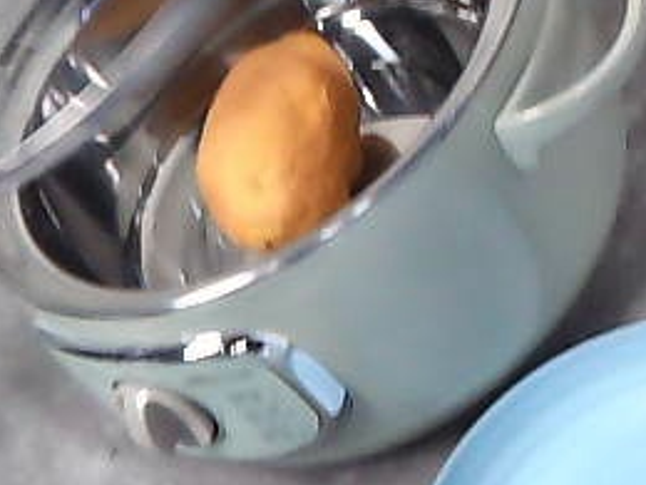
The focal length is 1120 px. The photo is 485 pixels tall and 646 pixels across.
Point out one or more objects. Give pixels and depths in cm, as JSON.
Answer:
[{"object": "potato", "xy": [282, 143], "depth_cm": 42.8}]

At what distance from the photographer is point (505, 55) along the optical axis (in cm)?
35.3

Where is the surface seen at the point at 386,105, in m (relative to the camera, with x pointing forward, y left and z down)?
(0.493, -0.028, -0.059)

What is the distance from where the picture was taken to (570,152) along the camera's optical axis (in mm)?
384

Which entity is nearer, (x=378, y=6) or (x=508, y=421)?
(x=508, y=421)

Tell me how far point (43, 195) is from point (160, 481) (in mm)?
138

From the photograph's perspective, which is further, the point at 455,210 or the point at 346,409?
the point at 346,409

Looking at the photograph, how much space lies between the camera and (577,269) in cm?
41.2

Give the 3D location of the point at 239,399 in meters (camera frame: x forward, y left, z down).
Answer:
(0.381, 0.029, 0.054)

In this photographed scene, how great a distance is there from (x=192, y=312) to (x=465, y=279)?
9.2 centimetres

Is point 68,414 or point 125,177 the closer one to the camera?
point 125,177

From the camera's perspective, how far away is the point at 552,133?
356 mm

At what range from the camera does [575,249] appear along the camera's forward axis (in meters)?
0.406

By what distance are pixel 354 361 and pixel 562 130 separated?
0.102 m

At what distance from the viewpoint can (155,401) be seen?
38.7 centimetres

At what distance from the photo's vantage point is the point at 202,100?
1.622ft

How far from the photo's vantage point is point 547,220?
1.275ft

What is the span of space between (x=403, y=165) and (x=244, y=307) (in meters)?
0.067
